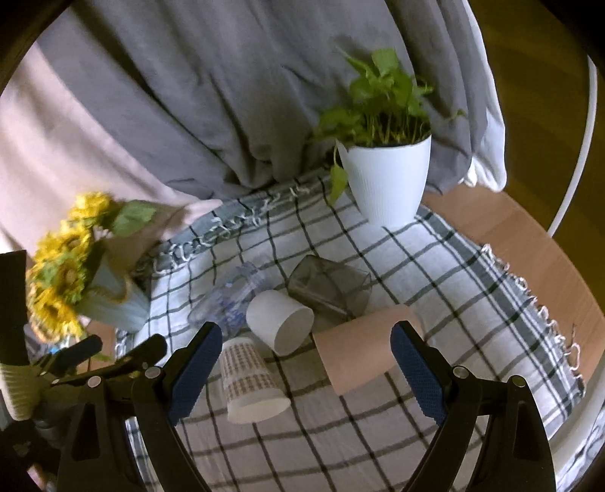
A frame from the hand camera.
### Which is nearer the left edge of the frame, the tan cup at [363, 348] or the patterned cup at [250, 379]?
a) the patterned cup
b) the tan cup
a

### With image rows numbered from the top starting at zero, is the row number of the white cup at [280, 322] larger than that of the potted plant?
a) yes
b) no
a

